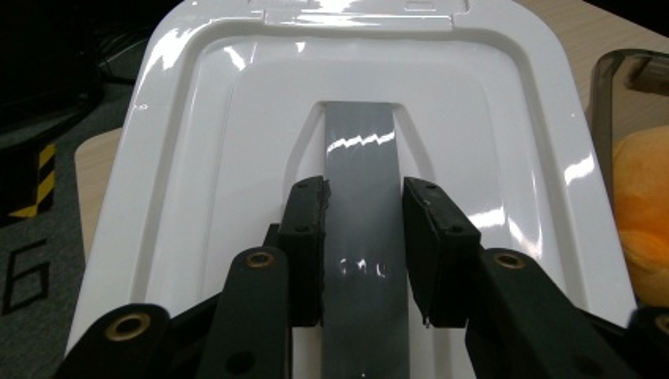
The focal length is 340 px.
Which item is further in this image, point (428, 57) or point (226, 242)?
point (428, 57)

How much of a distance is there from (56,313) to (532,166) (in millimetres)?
1187

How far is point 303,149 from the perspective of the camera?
12.1cm

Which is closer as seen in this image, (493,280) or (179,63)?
(493,280)

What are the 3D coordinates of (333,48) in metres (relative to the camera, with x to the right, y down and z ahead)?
(0.000, -0.063, 0.152)

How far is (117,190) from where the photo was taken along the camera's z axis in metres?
0.103

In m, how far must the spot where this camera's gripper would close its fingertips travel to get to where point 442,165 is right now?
0.033

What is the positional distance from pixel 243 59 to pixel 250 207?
0.076 metres

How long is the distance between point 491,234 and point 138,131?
121 millimetres

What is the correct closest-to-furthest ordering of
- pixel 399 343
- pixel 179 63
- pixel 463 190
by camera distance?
pixel 399 343 < pixel 463 190 < pixel 179 63

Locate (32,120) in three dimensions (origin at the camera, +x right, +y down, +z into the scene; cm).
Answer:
(-121.8, -27.8, 136.9)

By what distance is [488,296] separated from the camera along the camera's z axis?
0.064 meters

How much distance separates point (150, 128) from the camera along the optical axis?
118 millimetres

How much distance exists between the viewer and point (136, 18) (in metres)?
1.719

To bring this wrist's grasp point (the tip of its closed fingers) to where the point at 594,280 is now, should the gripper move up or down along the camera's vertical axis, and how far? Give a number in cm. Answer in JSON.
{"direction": "down", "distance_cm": 1.8}

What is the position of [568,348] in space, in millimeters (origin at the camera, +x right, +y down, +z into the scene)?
(33, 22, 48)

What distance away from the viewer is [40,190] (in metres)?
1.166

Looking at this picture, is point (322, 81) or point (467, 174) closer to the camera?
point (467, 174)

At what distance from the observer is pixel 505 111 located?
136 millimetres

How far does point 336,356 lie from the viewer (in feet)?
0.278

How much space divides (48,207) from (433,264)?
142.8 centimetres

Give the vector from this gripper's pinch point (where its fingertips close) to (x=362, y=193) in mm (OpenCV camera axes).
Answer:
(-2, -6, -13)

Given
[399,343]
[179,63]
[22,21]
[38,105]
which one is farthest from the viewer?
[38,105]

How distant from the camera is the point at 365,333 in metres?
0.088

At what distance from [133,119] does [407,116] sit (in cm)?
9.9

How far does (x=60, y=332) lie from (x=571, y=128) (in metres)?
1.166

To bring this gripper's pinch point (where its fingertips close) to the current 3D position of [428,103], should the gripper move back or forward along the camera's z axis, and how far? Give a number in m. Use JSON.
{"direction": "forward", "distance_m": 0.022}
